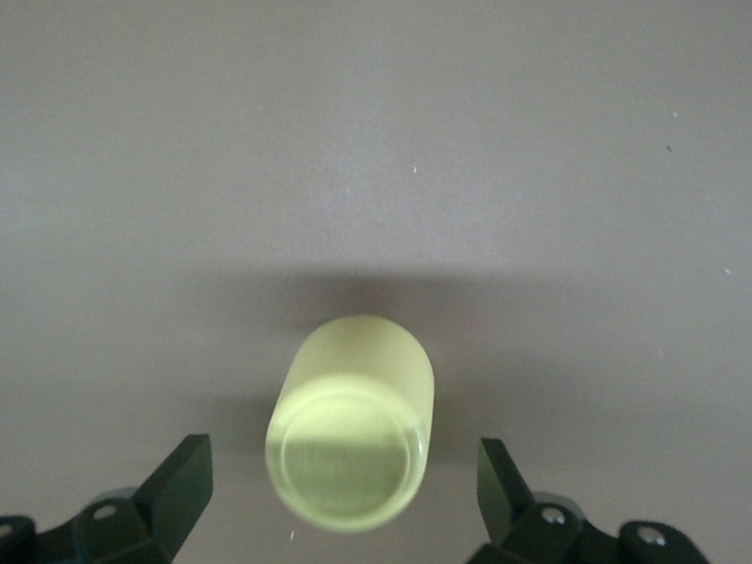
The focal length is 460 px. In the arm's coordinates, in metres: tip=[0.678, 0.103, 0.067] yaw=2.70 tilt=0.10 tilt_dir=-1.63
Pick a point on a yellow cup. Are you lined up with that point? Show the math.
Yellow cup: pixel (350, 437)
Going straight down, the gripper lands at: (349, 449)
Gap right in the image ≈ 0.002 m
Gap up in the image ≈ 0.009 m
Image right, in the arm's axes = (cos(yaw), sin(yaw)) = (cos(2.70), sin(2.70)) = (-0.904, 0.427)
Image up, in the arm's axes = (-sin(yaw), cos(yaw)) = (-0.427, -0.904)
Move = gap right × image right + gap up × image up = 0.002 × (-0.904, 0.427) + 0.009 × (-0.427, -0.904) = (-0.006, -0.007) m
Target = tip + move = (0.678, 0.103) + (-0.006, -0.007) = (0.672, 0.096) m
Distance to move = √((-0.006)² + (-0.007)²) = 0.009 m
Lined up (within 0.02 m)? 0.009 < 0.02, so yes
